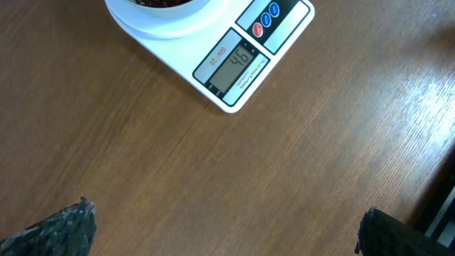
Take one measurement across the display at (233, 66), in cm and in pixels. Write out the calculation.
Physical size ≈ 5.1 cm
Opposite edges: (217, 87), (247, 50)
Apparent size = √((247 - 217)² + (87 - 50)²) = 48 px
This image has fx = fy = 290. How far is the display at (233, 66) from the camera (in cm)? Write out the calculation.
Depth = focal length × physical size / apparent size = 290 × 5.1 / 48 = 30.8 cm
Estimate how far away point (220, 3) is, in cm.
29.6
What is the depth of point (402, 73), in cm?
32.1
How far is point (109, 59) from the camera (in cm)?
32.3
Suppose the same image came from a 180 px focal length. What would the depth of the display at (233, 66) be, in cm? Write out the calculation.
Depth = focal length × physical size / apparent size = 180 × 5.1 / 48 = 19.1 cm
